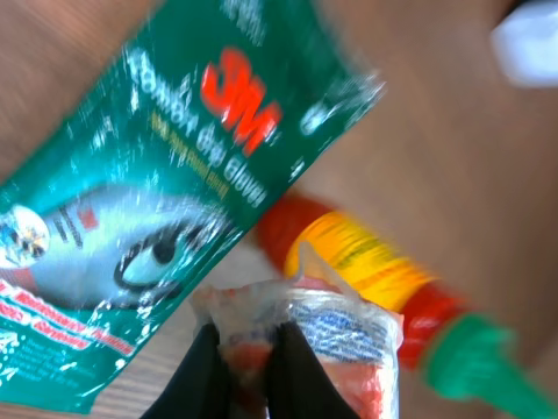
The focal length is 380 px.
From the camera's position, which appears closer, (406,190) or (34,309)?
(34,309)

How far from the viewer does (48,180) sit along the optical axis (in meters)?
0.176

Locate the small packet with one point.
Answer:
[330, 332]

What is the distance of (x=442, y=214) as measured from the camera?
16.55 inches

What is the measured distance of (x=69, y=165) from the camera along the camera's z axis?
17.9 centimetres

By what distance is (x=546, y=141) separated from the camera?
1.631 feet

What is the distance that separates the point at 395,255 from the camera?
0.729ft

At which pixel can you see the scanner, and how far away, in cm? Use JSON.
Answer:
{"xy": [557, 41], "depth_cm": 31.5}

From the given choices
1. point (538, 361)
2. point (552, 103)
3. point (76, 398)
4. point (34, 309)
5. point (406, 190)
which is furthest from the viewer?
point (538, 361)

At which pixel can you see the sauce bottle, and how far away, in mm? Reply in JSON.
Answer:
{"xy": [377, 274], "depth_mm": 211}

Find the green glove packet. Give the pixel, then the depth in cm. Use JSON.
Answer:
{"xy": [145, 198], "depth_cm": 20.8}

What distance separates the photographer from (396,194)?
0.362 meters

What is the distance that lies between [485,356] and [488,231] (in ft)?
1.204

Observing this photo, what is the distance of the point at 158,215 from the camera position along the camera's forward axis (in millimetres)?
216

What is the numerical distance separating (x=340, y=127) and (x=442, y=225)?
216mm

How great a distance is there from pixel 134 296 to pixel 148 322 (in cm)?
2.5

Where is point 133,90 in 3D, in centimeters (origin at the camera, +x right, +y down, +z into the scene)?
(-7.3, -6.0, 18.4)

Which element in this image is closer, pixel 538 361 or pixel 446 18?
pixel 446 18

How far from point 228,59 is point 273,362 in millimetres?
172

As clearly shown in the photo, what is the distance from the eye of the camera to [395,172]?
1.146ft

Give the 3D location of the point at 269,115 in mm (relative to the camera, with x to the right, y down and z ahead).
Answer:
(-7, -58, 235)
